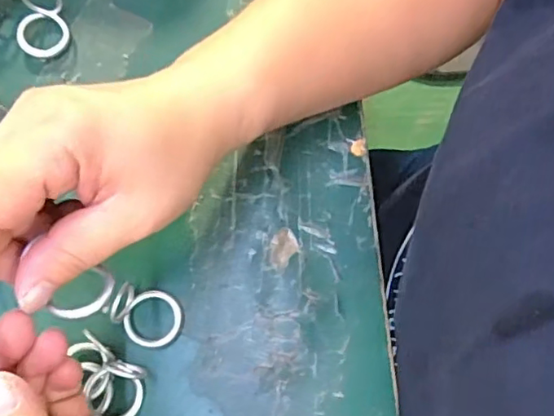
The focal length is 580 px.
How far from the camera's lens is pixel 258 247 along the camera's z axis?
0.973ft

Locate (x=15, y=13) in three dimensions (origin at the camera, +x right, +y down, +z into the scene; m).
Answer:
(-0.149, -0.111, 0.333)

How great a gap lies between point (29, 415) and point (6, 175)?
79 mm

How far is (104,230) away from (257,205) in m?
0.102

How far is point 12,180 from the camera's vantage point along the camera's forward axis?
0.187 metres

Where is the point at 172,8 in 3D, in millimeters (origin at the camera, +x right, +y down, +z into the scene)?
(-60, -114, 334)

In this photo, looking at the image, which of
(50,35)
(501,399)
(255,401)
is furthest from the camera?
(50,35)

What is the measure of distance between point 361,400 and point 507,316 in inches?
4.42

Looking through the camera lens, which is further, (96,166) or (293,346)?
(293,346)

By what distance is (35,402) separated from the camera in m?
0.195

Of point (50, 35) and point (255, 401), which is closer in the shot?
point (255, 401)

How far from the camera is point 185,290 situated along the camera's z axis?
0.293m

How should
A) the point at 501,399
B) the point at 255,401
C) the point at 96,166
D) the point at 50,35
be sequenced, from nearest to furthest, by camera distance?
the point at 501,399 < the point at 96,166 < the point at 255,401 < the point at 50,35

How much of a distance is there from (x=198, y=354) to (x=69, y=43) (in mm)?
188

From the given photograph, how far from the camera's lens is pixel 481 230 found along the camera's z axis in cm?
20.0

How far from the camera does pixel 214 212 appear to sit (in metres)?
0.302

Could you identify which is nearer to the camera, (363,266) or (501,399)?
(501,399)

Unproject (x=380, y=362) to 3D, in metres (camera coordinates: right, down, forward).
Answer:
(0.050, 0.075, 0.281)

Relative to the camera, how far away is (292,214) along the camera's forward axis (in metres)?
0.301

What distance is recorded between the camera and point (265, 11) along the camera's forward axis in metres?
0.265

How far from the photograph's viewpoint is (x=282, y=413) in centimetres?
27.6

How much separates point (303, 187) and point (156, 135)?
112 millimetres
